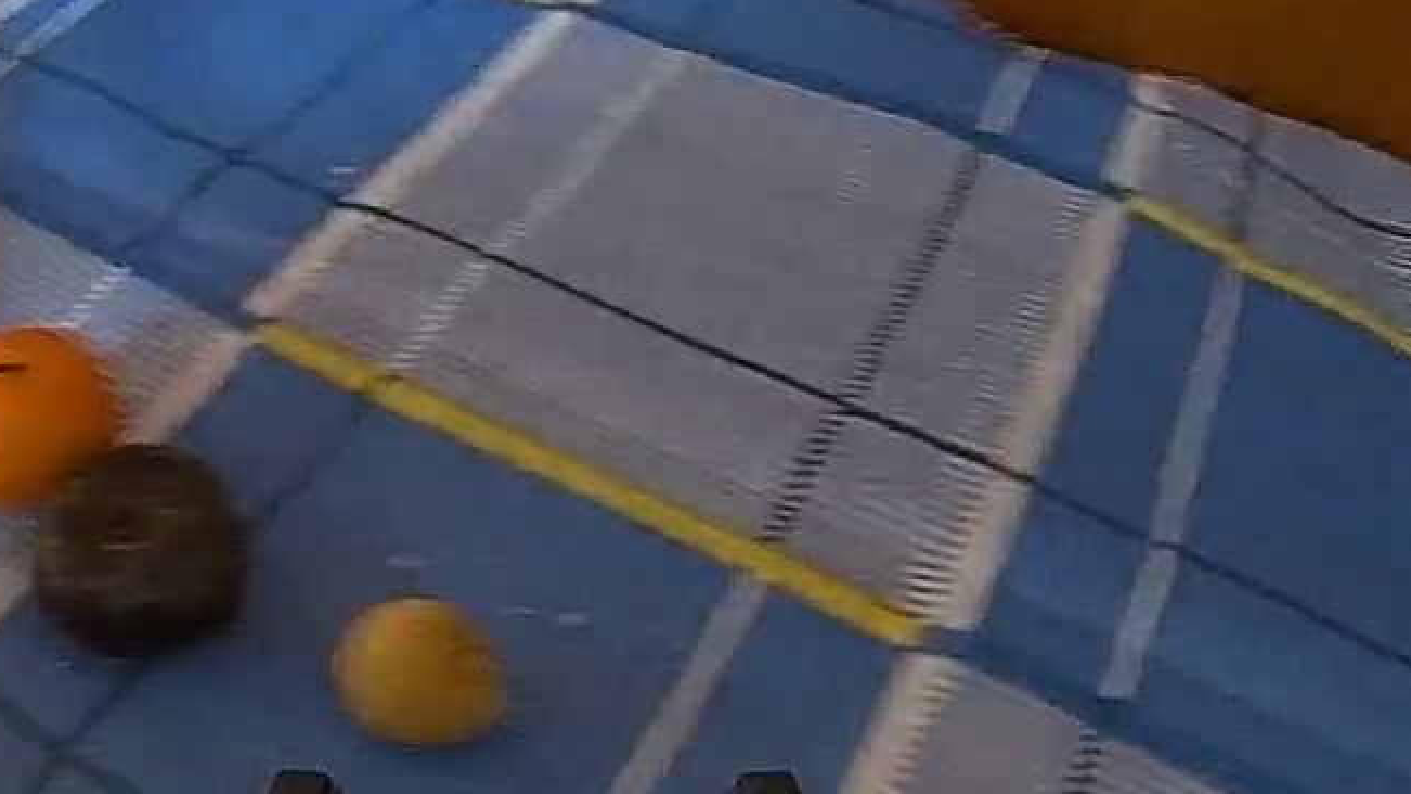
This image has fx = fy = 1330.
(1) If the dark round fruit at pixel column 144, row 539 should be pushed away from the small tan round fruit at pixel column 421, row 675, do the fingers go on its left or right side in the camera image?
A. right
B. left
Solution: A.
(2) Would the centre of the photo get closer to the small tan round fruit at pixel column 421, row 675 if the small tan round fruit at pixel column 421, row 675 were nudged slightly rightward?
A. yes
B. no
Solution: A.
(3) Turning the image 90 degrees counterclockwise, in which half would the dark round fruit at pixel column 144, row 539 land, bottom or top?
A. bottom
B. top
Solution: A.
